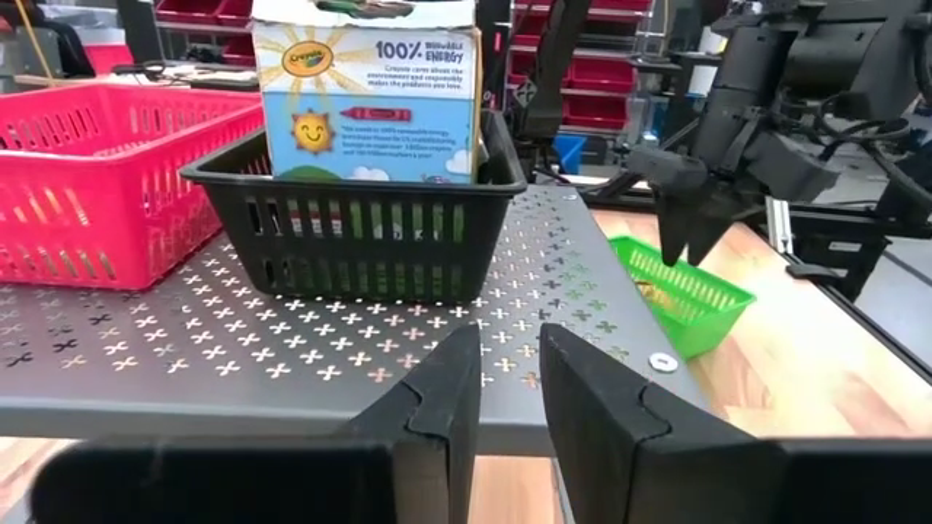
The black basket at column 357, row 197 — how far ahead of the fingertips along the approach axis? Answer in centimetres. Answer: 5.7
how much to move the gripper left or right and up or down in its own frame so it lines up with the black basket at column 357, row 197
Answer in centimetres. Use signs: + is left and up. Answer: [+4.7, +2.4]
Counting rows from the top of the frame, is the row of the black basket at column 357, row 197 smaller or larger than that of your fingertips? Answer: smaller
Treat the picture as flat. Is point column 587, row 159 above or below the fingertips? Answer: above
